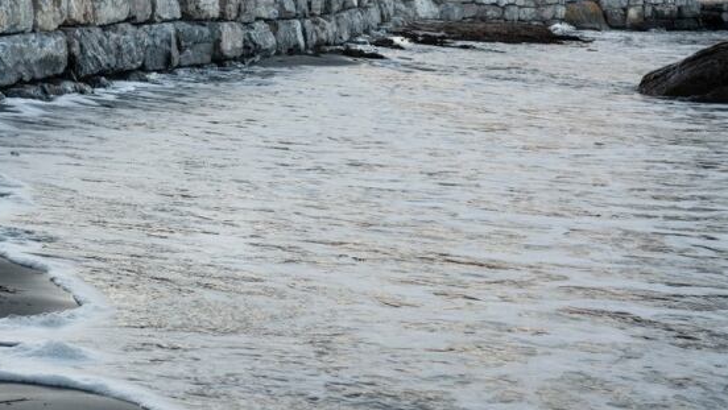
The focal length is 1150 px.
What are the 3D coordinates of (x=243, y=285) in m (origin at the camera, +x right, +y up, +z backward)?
(-0.46, -0.31, -4.41)

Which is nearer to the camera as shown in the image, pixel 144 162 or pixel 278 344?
pixel 278 344

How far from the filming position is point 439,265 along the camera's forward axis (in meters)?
4.93

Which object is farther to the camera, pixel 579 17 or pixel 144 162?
pixel 579 17

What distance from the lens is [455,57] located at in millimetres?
21021

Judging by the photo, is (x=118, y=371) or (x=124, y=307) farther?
(x=124, y=307)

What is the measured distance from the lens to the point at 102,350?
344 cm

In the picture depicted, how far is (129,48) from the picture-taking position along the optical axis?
469 inches

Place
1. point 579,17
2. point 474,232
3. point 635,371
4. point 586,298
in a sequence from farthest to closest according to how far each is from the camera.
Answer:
point 579,17 > point 474,232 > point 586,298 > point 635,371

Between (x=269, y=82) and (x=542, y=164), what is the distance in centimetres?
600

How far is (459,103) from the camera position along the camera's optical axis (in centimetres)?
1274

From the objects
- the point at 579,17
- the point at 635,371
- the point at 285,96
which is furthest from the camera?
the point at 579,17

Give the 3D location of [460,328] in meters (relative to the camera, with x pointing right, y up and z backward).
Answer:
(0.33, -0.42, -3.96)

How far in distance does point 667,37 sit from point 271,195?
1177 inches

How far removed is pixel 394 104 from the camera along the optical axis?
12.2 metres

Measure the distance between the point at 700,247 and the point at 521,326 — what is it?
1.80 metres

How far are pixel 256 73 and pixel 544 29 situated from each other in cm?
1963

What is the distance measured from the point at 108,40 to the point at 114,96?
40.1 inches

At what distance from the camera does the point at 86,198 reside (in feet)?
19.5

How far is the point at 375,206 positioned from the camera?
6.30m

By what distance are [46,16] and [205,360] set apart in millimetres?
7069

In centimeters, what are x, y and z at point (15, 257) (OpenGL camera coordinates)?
(-137, -21, -451)

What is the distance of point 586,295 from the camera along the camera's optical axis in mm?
4498
